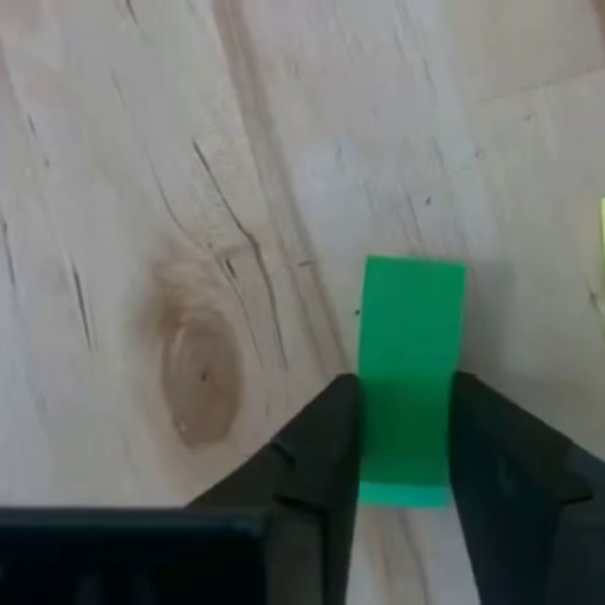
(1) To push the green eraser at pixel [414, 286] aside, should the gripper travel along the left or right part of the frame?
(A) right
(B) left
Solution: (A) right
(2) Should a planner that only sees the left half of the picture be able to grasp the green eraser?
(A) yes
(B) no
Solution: (B) no
